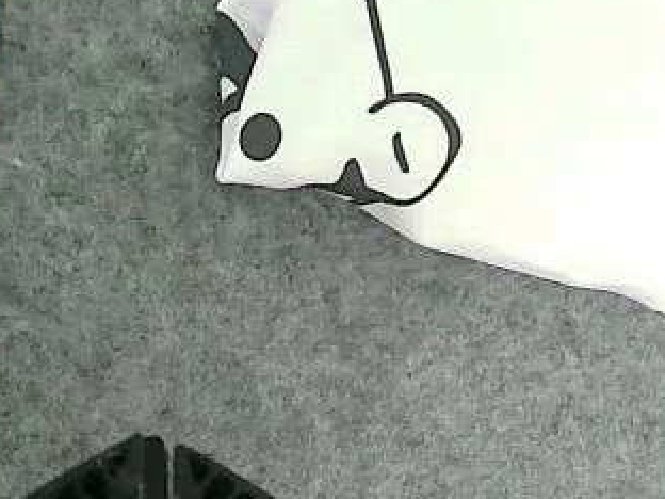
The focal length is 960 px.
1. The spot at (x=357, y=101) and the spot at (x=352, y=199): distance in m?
0.024 m
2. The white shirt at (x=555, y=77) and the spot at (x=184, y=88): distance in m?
0.091 m
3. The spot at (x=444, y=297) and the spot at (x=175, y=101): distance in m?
0.092 m
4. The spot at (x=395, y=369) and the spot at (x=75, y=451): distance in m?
0.091 m
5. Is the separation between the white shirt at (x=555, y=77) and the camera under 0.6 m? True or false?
True
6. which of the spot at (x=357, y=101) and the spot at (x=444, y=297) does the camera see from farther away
The spot at (x=444, y=297)
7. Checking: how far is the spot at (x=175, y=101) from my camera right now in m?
0.245 m
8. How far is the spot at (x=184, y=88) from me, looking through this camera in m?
0.246 m
